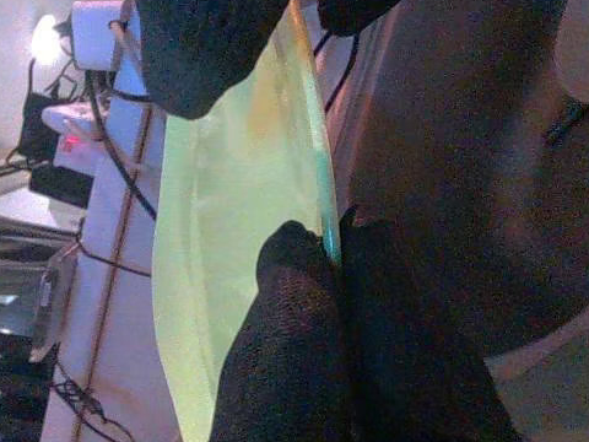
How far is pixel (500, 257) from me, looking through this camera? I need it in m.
Looks like 0.403 m.

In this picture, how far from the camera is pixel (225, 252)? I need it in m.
Pixel (225, 252) sits about 0.198 m away.

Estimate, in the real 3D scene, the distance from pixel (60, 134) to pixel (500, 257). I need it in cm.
48.0 cm

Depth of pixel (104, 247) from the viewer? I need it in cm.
Around 53.5 cm.

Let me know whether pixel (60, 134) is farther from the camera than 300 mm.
Yep.

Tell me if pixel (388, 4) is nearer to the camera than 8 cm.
Nope.

